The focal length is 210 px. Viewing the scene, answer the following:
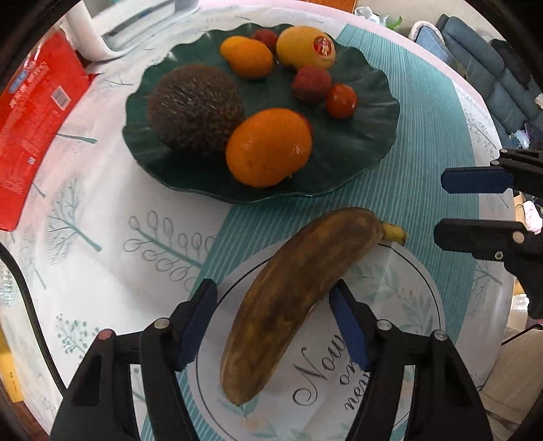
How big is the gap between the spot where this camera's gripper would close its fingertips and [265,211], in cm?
4.7

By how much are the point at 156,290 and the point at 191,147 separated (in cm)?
9.5

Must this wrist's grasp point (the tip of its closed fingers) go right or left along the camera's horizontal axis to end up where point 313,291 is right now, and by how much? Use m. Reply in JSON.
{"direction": "right", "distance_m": 0.021}

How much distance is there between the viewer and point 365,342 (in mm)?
65

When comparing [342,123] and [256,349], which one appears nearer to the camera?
[256,349]

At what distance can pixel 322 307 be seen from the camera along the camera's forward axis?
12.2 cm

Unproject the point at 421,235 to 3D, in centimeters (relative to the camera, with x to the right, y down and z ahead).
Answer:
(12.0, 0.4, 13.4)

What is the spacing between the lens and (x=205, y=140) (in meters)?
0.105

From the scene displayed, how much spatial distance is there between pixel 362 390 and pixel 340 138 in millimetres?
189

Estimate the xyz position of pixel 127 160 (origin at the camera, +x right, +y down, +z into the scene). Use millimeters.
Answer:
(-126, -61, 145)

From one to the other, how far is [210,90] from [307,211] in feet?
0.322

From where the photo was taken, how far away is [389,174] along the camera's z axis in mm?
144

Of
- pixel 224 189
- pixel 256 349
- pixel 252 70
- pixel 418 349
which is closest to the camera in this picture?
pixel 418 349

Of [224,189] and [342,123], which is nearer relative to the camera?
[224,189]

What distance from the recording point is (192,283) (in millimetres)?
125

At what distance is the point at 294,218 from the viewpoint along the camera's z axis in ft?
0.442

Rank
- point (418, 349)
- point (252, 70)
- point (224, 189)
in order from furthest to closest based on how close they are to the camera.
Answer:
point (252, 70)
point (224, 189)
point (418, 349)

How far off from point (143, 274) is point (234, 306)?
2.70 inches

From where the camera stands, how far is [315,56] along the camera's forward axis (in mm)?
130

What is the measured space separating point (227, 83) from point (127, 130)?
8.8cm

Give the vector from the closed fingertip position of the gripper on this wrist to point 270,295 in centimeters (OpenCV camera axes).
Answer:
(0.0, -0.4, -3.7)

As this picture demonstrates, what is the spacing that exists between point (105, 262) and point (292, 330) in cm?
14.7

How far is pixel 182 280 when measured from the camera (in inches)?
4.91

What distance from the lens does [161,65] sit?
0.143m

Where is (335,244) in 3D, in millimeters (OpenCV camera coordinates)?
(32, 7, 99)

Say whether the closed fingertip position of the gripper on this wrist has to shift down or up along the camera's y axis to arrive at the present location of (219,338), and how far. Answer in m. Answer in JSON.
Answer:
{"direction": "down", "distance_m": 0.034}

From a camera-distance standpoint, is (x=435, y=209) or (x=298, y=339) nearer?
(x=298, y=339)
